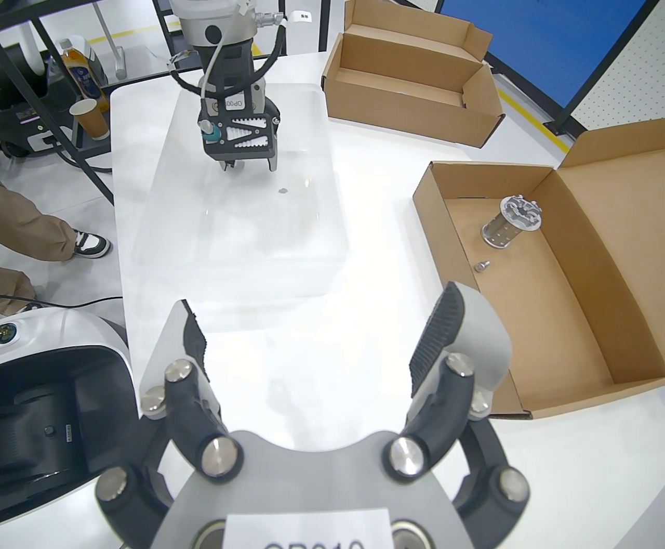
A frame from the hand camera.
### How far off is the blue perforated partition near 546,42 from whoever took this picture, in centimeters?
131.7 centimeters

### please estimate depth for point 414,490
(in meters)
0.051 meters

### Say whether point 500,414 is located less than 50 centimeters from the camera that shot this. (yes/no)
yes

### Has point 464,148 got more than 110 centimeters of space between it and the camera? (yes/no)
no

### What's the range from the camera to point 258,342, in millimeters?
281 millimeters

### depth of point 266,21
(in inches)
9.5 inches

